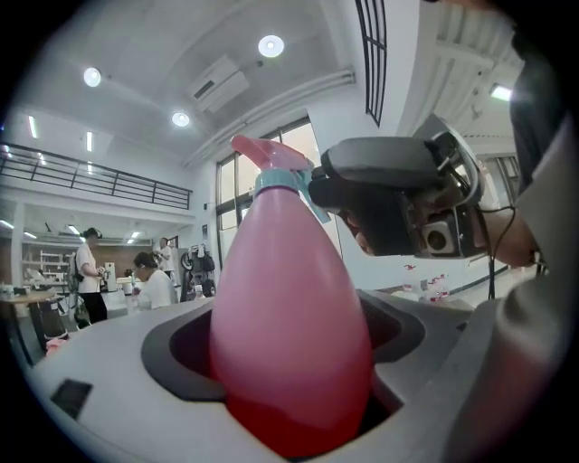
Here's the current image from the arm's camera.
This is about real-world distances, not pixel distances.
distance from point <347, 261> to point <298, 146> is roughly 1.94 meters
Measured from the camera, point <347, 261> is 1.38 meters away.
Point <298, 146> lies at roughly 2.10 meters from the camera.
